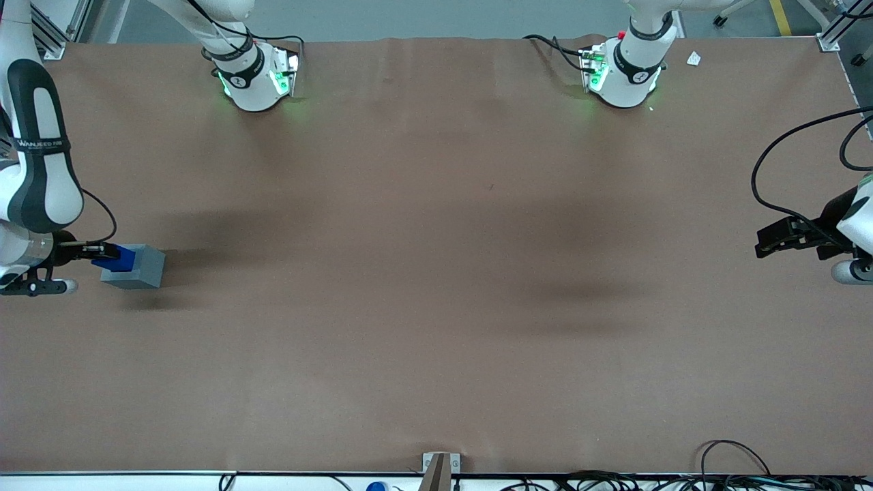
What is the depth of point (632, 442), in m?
0.97
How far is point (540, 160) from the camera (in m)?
1.22
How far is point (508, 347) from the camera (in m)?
1.05
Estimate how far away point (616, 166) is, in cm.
120.9
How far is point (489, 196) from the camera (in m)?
1.19
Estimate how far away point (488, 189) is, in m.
1.19
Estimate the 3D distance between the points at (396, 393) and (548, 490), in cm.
38.3
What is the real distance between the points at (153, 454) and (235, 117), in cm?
88.2
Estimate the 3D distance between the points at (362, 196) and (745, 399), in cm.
102.0
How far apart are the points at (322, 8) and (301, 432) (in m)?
2.33
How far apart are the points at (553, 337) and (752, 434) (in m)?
0.46
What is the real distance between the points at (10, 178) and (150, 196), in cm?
54.3
